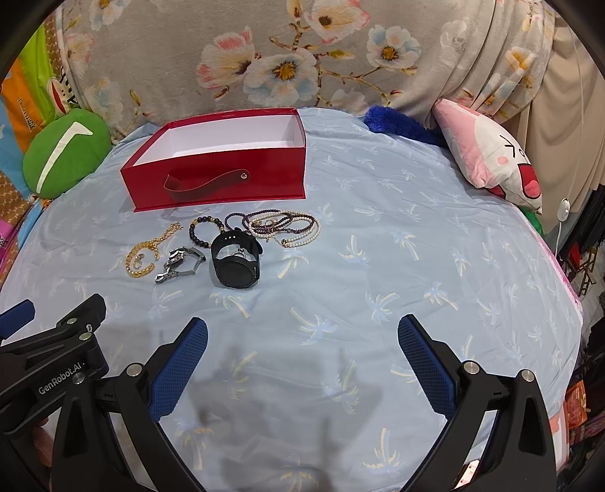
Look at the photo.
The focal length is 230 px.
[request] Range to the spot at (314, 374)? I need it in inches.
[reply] Estimated at 8.2 inches.
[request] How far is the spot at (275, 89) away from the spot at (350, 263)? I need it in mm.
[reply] The distance is about 582 millimetres.
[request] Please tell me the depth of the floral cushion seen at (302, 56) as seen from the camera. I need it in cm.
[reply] Approximately 47.6 centimetres.
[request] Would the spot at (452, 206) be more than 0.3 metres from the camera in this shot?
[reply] yes
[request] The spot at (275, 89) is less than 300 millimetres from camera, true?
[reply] no
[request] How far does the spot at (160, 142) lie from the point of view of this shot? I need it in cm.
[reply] Close to 42.1 centimetres.
